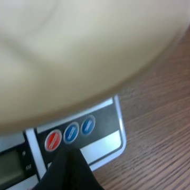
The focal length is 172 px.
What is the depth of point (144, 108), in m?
0.18
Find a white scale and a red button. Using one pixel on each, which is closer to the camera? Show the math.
White scale: pixel (108, 142), depth: about 13.9 cm
Red button: pixel (54, 139), depth: about 11.9 cm
Depths: 11.9 < 13.9
Closer to the camera: red button
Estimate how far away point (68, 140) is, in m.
0.12
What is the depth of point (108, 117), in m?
0.14
